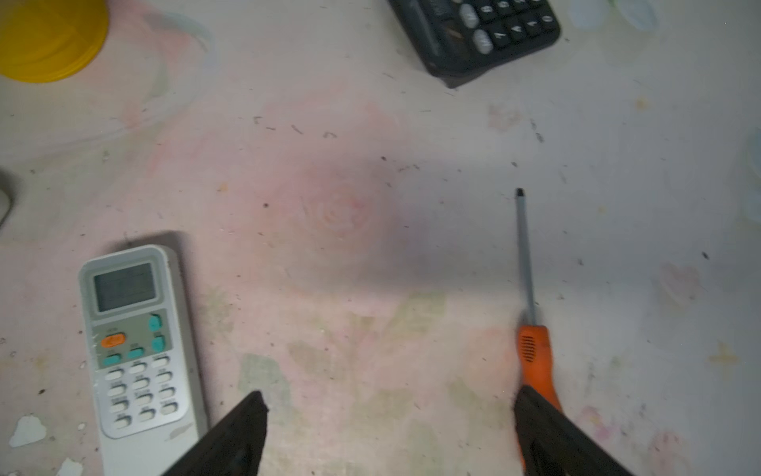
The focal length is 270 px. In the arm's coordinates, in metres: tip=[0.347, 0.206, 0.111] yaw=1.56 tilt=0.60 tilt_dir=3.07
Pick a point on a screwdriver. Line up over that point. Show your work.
Screwdriver: at (535, 350)
Going straight down, the gripper lands at: (377, 342)
Gap right in the picture ≈ 0.109 m
Gap up in the picture ≈ -0.003 m
Picture right, in the arm's axes = (cos(yaw), sin(yaw)) = (cos(1.56), sin(1.56)) = (0.011, 1.000)
Picture up, in the arm's axes = (-sin(yaw), cos(yaw)) = (-1.000, 0.011)
Move = gap right × picture right + gap up × picture up = 0.109 × (0.011, 1.000) + (-0.003) × (-1.000, 0.011) = (0.004, 0.109) m
New position = tip + move = (0.347, 0.206) + (0.004, 0.109) = (0.351, 0.315) m
Distance to move = √(0.004² + 0.109²) = 0.109 m
Lined up before moving (within 0.02 m)? 0.109 ≥ 0.02, so no
